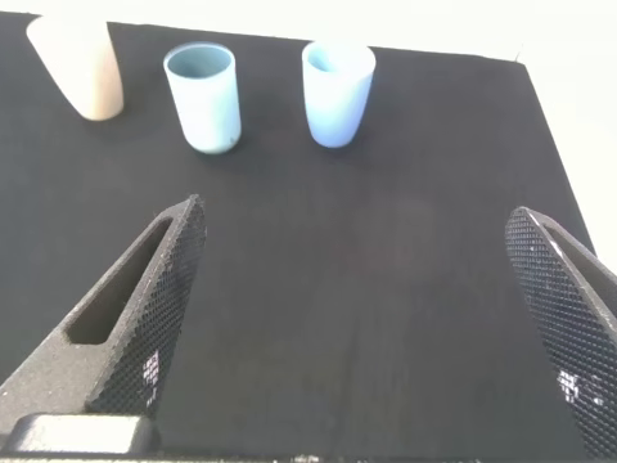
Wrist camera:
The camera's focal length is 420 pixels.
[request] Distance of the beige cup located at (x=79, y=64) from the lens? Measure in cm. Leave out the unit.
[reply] 46.2
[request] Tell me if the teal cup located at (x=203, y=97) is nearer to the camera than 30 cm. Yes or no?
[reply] no
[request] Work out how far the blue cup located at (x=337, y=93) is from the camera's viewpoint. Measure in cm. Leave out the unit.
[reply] 43.8
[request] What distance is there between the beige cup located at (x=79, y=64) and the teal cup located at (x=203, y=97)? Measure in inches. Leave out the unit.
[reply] 6.1
